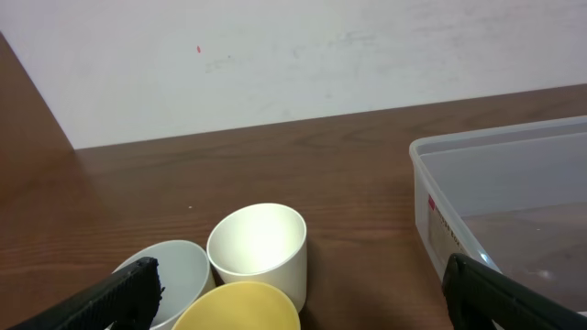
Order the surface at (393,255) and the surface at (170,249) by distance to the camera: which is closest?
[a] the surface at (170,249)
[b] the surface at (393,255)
[a] the surface at (170,249)
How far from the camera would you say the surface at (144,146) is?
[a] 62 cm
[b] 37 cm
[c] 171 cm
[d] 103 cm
[a] 62 cm
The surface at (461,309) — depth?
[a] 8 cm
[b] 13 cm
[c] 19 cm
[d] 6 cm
[a] 8 cm
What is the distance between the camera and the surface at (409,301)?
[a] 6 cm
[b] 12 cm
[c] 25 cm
[c] 25 cm
